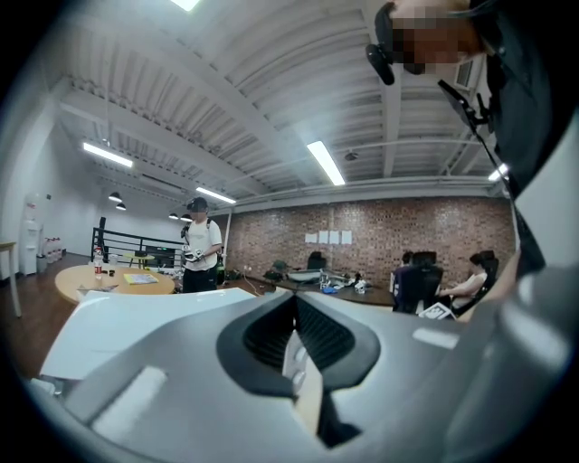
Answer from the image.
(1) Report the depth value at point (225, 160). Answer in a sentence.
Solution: That's 9.0ft.
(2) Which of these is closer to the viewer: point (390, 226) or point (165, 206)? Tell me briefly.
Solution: Point (390, 226), it seems.
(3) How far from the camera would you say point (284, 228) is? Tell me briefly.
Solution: Maybe 12.5ft.
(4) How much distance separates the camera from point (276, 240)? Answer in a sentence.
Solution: I'd say 12.7ft.
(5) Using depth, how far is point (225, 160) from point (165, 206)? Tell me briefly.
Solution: Around 9.9ft.
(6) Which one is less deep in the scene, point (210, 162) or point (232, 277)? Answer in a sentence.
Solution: That would be point (210, 162).
